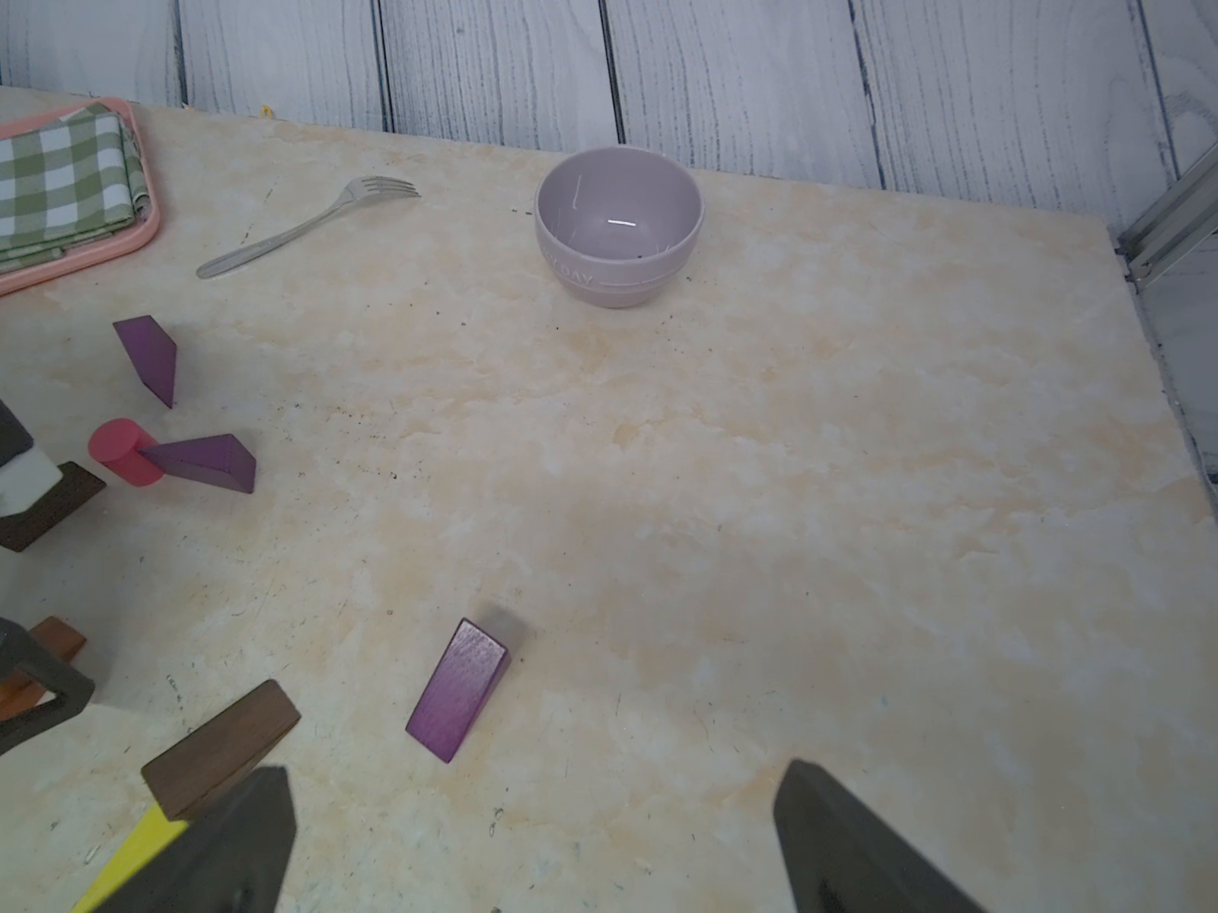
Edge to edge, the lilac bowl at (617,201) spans 11.3 cm.
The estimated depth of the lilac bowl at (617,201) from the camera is 37.8 cm.
